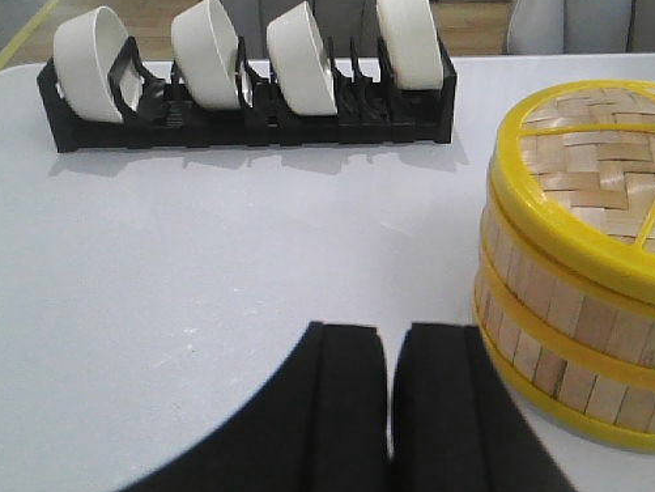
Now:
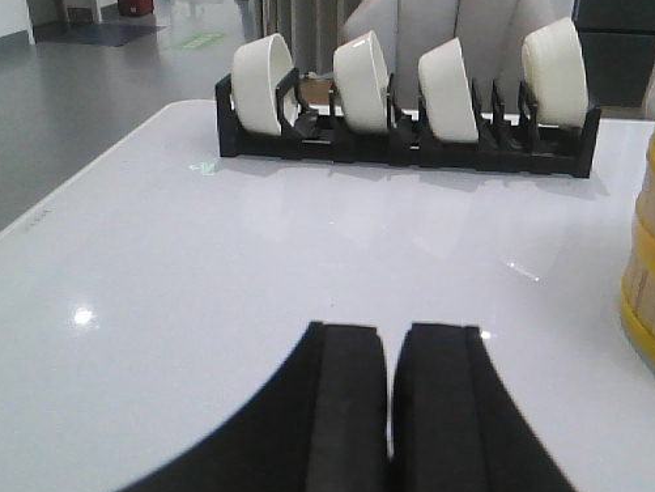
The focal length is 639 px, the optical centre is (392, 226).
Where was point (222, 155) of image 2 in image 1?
[60, 150]
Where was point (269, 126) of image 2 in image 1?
[108, 114]
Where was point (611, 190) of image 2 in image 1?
[471, 157]
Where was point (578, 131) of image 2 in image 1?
[437, 94]
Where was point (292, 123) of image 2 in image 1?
[135, 107]
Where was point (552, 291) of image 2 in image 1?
[412, 297]
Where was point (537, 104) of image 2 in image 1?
[395, 72]
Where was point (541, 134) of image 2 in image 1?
[403, 93]
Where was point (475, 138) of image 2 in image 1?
[334, 111]
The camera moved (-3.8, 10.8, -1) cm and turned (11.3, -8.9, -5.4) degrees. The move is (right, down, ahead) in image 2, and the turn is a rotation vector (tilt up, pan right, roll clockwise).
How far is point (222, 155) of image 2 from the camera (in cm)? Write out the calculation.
In image 1: (60, 150)
Lens distortion: small
Corrected for the turn = (60, 150) rotated by (-11.3, 8.9, 5.4) degrees = (182, 253)
Disparity in y = 253 - 155 = 98 px
Pixels from centre = 253 - 226 = 27 px
Depth = (focal length × move down - pixels from centre × move ahead) / disparity = (639 × 10.8 - 27 × (-1)) / 98 = (6901.2 - (-27)) / 98 = 6928.2 / 98 = 70.7 cm
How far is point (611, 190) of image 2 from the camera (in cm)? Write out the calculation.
In image 1: (471, 157)
Lens distortion: small
Corrected for the turn = (471, 157) rotated by (-11.3, 8.9, 5.4) degrees = (575, 296)
Disparity in y = 296 - 190 = 106 px
Pixels from centre = 296 - 226 = 70 px
Depth = (focal length × move down - pixels from centre × move ahead) / disparity = (639 × 10.8 - 70 × (-1)) / 106 = (6901.2 - (-70)) / 106 = 6971.2 / 106 = 65.8 cm
